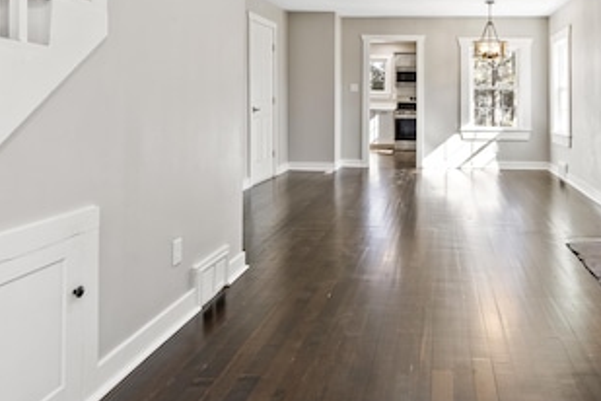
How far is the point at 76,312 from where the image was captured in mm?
2493

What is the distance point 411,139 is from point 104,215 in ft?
42.5

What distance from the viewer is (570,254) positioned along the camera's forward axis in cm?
436

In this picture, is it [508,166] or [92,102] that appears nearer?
[92,102]

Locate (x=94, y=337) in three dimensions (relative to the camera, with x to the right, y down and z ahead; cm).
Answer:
(-75, 51, 260)

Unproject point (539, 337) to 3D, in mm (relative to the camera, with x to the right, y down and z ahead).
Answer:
(1143, 658, 2902)

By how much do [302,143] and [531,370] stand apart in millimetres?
7585

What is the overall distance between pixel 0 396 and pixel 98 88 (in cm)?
112

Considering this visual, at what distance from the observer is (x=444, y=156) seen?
32.3ft

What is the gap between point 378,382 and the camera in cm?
257

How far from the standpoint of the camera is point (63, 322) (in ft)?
7.96

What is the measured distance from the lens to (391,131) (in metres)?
15.6

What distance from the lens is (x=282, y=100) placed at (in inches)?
381

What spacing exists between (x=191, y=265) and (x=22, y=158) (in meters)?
1.45

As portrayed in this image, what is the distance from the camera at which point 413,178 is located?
347 inches

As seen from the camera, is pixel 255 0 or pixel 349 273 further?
pixel 255 0

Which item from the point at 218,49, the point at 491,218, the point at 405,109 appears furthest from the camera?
the point at 405,109

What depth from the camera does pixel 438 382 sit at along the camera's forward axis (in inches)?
99.6

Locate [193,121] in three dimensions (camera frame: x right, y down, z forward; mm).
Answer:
(-537, -418, 3458)

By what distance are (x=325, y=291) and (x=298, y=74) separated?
21.0 ft

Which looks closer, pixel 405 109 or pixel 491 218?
pixel 491 218

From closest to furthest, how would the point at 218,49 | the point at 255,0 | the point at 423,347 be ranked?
the point at 423,347
the point at 218,49
the point at 255,0

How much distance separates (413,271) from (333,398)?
174 centimetres
